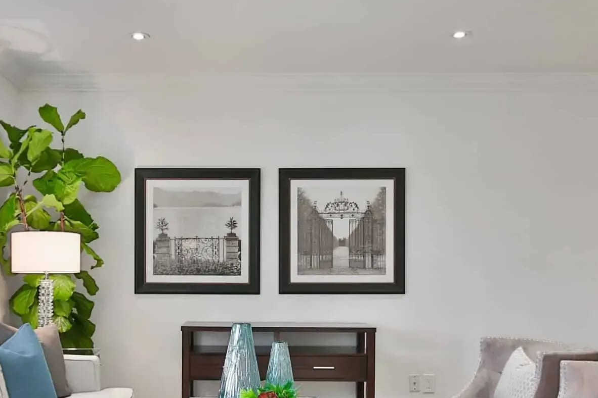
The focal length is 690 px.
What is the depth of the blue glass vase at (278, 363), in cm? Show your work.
Edges: (274, 341), (281, 385)
Actual size ≈ 17.9 cm
Size in pixels = √((281 − 274)² + (385 − 341)²) = 45 px
Depth = focal length × actual size / size in pixels = 690 × 17.9 / 45 = 274.5 cm
